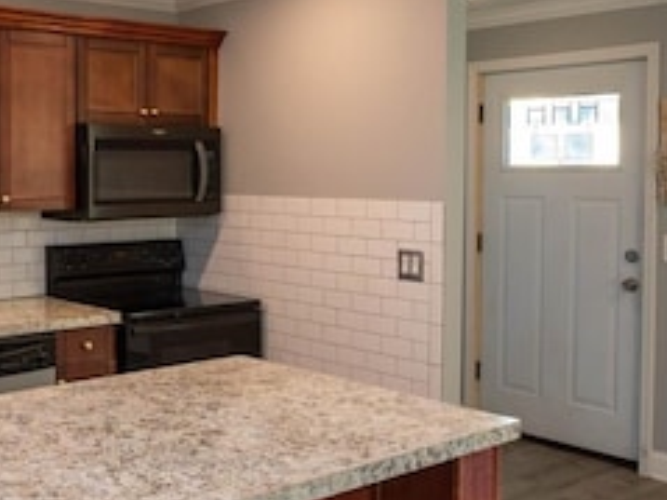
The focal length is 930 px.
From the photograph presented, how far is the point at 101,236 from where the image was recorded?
172 inches

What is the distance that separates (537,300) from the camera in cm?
543

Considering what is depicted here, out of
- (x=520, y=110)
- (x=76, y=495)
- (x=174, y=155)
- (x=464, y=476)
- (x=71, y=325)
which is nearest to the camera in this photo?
(x=76, y=495)

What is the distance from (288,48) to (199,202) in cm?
80

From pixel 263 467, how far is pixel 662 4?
3847mm

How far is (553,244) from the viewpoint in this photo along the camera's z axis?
5.34 metres

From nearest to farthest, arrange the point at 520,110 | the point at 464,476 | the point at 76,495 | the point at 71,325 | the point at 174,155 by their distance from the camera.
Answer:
the point at 76,495, the point at 464,476, the point at 71,325, the point at 174,155, the point at 520,110

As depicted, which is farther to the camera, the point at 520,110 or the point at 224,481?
the point at 520,110

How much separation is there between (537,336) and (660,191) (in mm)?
1026

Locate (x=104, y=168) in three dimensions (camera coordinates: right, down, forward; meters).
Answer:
(-0.99, -0.35, 3.93)

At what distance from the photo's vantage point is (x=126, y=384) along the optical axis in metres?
2.32

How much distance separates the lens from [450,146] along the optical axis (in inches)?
142

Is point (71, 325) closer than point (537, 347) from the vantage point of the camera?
Yes

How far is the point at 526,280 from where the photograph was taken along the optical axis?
5.47 meters

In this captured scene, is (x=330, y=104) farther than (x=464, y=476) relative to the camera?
Yes

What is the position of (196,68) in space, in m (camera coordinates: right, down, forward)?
(-0.65, -0.86, 4.33)

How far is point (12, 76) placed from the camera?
365 cm

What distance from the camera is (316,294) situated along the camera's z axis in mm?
4062

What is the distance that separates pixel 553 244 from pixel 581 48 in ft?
3.36

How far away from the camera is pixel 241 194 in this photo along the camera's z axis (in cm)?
436

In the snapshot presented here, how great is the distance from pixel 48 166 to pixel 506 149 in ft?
8.95

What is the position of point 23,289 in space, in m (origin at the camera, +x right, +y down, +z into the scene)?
(-1.41, 0.18, 4.07)

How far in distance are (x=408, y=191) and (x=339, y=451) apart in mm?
1942
